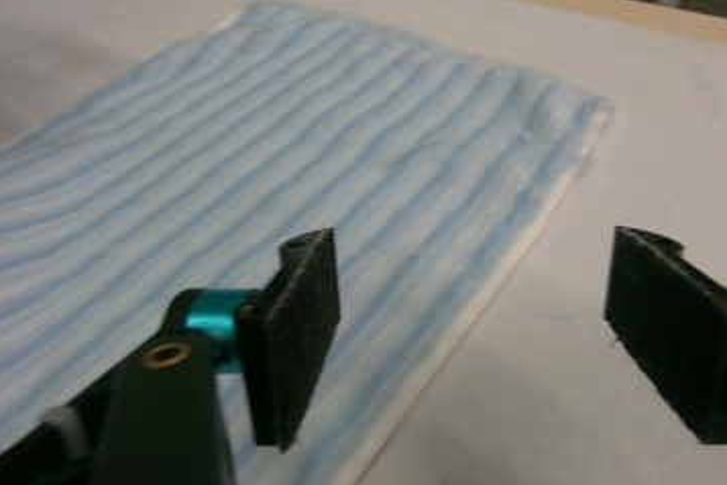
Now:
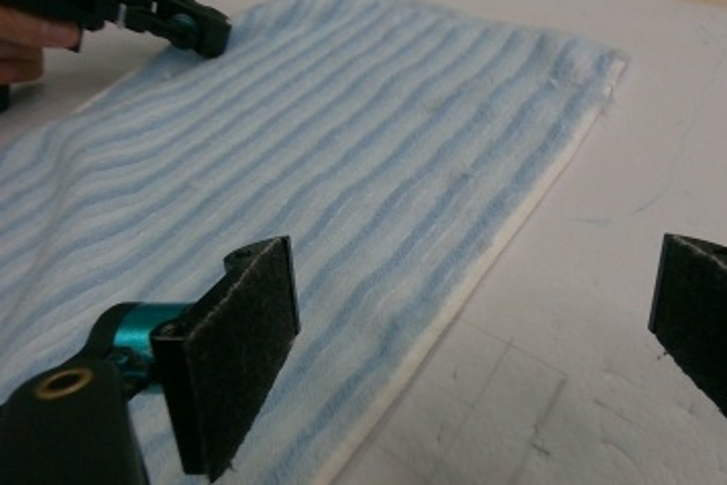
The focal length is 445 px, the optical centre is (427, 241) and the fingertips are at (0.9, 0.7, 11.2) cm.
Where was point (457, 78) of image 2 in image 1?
[420, 126]
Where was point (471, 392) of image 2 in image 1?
out of view
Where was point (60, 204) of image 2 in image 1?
out of view
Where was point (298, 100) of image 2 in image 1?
[243, 146]
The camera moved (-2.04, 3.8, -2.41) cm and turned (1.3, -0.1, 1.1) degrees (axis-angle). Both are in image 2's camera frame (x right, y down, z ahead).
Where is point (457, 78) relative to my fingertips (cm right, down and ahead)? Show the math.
Same point in image 1: (420, 126)
Lens distortion: small
Corrected for the turn = (420, 126) rotated by (-1.3, 0.1, -1.1) degrees = (419, 137)
Shift in y = 137 - 78 = 59 px
Pixels from centre = 137 - 241 = -104 px
Depth = (focal length * move down - pixels from centre * move ahead) / shift = (445 * 3.8 - (-104) * (-2.41)) / 59 = (1691 - 250.64) / 59 = 1440.36 / 59 = 24.4 cm
Right of the camera = (x - centre x) * depth / focal length = (457 - 427) * 24.4 / 445 = 1.6 cm
Down from the camera = (y - centre y) * depth / focal length = (78 - 241) * 24.4 / 445 = -8.9 cm
Offset = (right, down, depth) - fingertips = (1.6, -8.9, 24.4) - (0.9, 0.7, 11.2) = (0.7, -9.6, 13.2) cm
Would the fingertips close on that exact spot? no
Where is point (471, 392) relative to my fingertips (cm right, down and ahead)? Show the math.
Same point in image 1: out of view, so can't triangulate
Depth by eye ≈ 13.6 cm
Right of the camera = (x - centre x) * depth / focal length = (471 - 427) * 13.6 / 445 = 1.3 cm
Down from the camera = (y - centre y) * depth / focal length = (392 - 241) * 13.6 / 445 = 4.6 cm
Offset = (right, down, depth) - fingertips = (1.3, 4.6, 13.6) - (0.9, 0.7, 11.2) = (0.4, 3.9, 2.4) cm
Would the fingertips close on that exact spot? no
